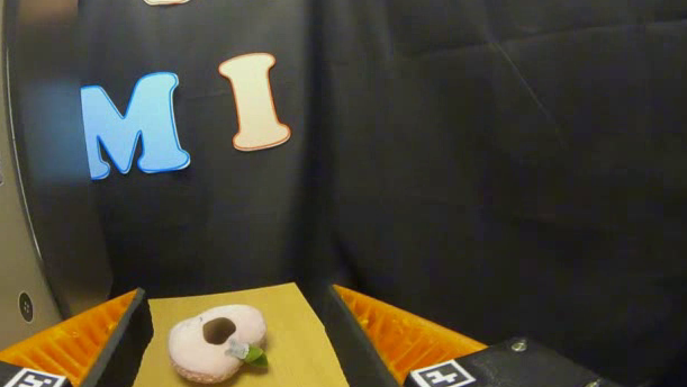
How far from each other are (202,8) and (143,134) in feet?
1.321

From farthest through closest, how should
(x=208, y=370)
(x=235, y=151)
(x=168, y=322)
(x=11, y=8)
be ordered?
(x=235, y=151) → (x=168, y=322) → (x=208, y=370) → (x=11, y=8)

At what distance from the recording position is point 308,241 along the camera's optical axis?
2.934ft

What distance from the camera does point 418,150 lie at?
2.433ft

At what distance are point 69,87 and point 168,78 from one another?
1.066 ft

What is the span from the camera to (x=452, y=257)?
0.721 m

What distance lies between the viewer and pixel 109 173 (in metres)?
0.695

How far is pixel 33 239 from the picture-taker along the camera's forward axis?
298mm

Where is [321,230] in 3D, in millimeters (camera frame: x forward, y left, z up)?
(901, 53, -104)

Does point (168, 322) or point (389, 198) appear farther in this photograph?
point (389, 198)

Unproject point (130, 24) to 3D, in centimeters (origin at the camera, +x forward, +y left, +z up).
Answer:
(67.0, 50.5, 47.0)

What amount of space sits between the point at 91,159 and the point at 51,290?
1.552 feet

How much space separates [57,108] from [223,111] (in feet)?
1.433

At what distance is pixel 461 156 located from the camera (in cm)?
66.9

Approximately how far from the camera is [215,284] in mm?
825

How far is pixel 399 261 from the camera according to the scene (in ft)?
2.699

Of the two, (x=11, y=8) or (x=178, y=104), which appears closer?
(x=11, y=8)

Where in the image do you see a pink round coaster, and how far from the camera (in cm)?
[216, 343], 50.1 cm
